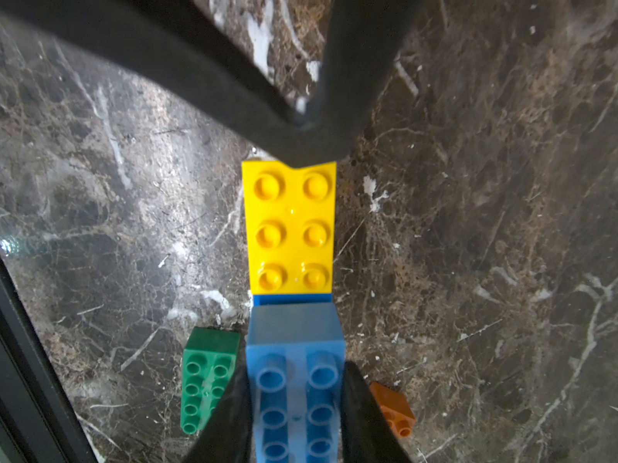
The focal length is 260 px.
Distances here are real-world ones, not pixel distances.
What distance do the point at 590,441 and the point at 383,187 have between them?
1.014 ft

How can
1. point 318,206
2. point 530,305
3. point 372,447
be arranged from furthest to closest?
point 530,305 > point 318,206 > point 372,447

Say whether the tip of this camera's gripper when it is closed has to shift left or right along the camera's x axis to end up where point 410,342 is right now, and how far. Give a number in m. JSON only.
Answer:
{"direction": "right", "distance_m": 0.077}

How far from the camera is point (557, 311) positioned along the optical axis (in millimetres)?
197

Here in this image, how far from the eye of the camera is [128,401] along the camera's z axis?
7.24 inches

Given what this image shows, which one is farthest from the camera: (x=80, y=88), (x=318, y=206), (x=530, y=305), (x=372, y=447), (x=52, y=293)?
(x=530, y=305)

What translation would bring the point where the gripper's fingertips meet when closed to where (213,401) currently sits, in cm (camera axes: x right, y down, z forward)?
(-5.8, 5.2, 7.0)

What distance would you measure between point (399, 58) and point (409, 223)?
0.272 feet

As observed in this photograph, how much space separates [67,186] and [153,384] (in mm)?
135

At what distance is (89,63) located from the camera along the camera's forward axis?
118 mm

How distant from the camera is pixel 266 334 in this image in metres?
0.085

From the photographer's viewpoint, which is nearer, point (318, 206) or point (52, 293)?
point (318, 206)

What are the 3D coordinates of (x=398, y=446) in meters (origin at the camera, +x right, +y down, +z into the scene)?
(0.021, 0.048, 0.064)

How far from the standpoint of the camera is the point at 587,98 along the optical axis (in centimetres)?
15.0

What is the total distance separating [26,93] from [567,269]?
331 millimetres

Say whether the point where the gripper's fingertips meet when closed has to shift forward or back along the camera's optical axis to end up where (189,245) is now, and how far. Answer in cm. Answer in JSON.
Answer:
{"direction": "forward", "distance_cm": 5.6}

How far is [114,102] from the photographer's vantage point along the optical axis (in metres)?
0.124

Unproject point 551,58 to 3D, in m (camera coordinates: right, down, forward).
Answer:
(0.125, -0.084, 0.141)

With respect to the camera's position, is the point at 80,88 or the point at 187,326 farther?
the point at 187,326

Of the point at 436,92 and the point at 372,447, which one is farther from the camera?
the point at 436,92

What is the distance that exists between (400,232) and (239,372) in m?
0.119

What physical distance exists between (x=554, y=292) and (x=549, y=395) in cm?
9.7

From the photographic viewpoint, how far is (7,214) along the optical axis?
135 millimetres

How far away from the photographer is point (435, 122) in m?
0.145

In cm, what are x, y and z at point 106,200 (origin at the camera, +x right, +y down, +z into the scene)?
(-11.3, -1.6, 13.8)

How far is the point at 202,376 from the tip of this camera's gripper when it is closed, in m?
0.095

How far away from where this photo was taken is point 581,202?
6.70 inches
